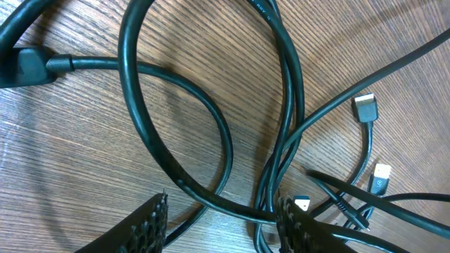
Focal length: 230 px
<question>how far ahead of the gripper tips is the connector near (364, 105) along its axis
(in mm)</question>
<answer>90 mm</answer>
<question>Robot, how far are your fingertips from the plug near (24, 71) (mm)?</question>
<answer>96 mm</answer>
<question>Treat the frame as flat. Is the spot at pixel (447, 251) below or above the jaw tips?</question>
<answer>below</answer>
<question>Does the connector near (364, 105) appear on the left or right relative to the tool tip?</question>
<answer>right</answer>
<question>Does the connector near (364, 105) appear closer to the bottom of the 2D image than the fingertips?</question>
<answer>no</answer>
